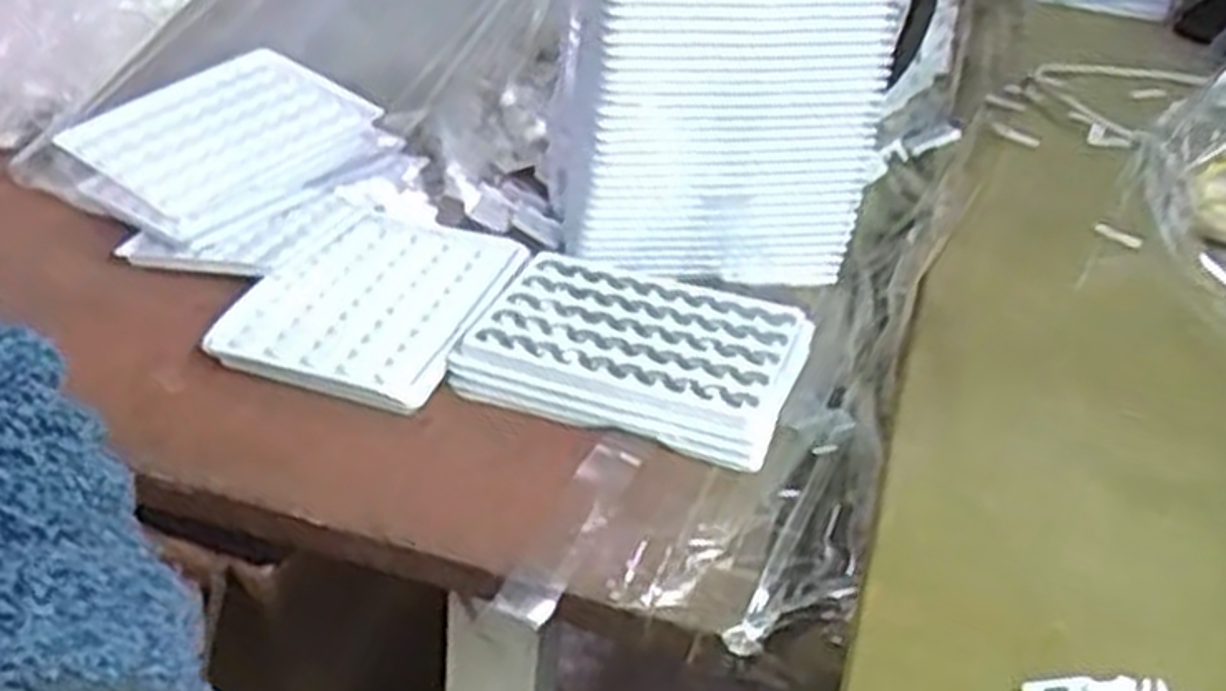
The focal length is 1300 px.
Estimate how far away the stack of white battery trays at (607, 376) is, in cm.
52.6
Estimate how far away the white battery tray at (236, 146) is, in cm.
63.0
